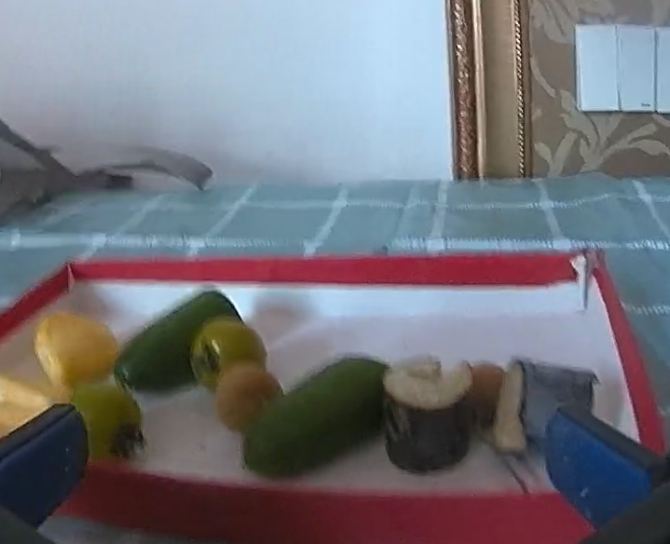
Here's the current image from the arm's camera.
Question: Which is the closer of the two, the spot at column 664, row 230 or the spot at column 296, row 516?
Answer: The spot at column 296, row 516

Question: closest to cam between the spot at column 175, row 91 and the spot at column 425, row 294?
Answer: The spot at column 425, row 294

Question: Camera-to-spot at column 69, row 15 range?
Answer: 82.2 cm

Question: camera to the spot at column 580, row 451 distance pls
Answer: 11.7 cm

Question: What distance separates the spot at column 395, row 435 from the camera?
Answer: 26.2 cm

